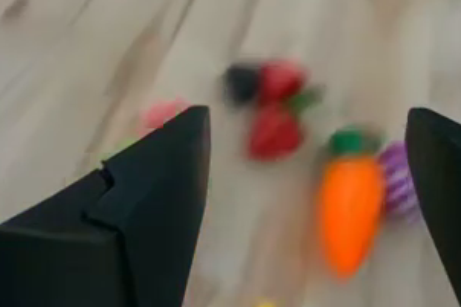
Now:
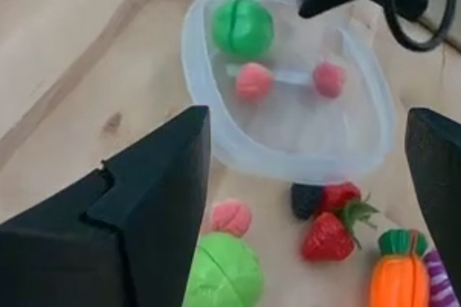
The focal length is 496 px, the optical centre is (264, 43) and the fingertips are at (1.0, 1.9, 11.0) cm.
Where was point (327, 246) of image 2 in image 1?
[275, 143]
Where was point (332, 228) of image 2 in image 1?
[280, 121]
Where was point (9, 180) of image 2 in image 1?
out of view
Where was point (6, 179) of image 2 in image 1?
out of view
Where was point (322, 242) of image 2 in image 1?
[270, 138]
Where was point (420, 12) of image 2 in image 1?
out of view
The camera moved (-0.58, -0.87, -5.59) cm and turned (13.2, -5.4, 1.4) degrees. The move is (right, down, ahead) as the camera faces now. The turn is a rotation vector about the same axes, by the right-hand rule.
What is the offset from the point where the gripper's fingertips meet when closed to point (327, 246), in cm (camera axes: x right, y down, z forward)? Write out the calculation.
Same point in image 1: (275, 143)
Lens distortion: small
Without the rotation = (275, 143) rotated by (-13.2, 5.4, -1.4) degrees = (329, 270)
Shift in y = 270 − 246 = 24 px
Pixels from centre = 270 − 43 = 227 px
Depth = (focal length × move down − pixels from centre × move ahead) / shift = (496 × (-0.87) − 227 × (-5.59)) / 24 = (-431.52 − (-1268.93)) / 24 = 837.41 / 24 = 34.9 cm
Right of the camera = (x − centre x) × depth / focal length = (327 − 264) × 34.9 / 496 = 4.4 cm
Down from the camera = (y − centre y) × depth / focal length = (246 − 43) × 34.9 / 496 = 14.3 cm
Offset = (right, down, depth) − fingertips = (4.4, 14.3, 34.9) − (1.0, 1.9, 11.0) = (3.4, 12.4, 23.9) cm
Between the fingers? no
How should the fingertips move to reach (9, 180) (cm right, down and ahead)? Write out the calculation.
Same point in image 1: out of view, so can't triangulate
Depth ≈ 27.9 cm
Right of the camera ≈ -14.5 cm
Down from the camera ≈ 7.8 cm
Offset = (right, down, depth) − fingertips = (-14.5, 7.8, 27.9) − (1.0, 1.9, 11.0) = (-15.5, 5.9, 16.9) cm
Between the fingers? no
